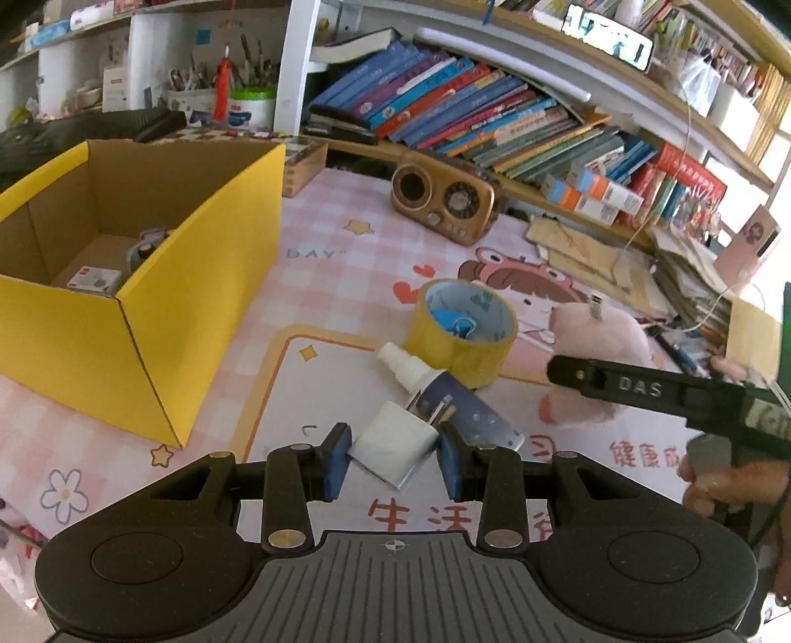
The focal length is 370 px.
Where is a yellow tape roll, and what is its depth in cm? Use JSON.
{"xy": [476, 360], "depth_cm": 24.9}
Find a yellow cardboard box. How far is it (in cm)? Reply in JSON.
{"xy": [136, 358], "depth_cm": 12.9}
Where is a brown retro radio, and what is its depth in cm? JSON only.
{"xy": [449, 195], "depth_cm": 40.5}
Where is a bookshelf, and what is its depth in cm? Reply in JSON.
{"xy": [388, 150], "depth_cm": 54.6}
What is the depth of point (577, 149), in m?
0.535
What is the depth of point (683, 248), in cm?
47.1
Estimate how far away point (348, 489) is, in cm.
20.0
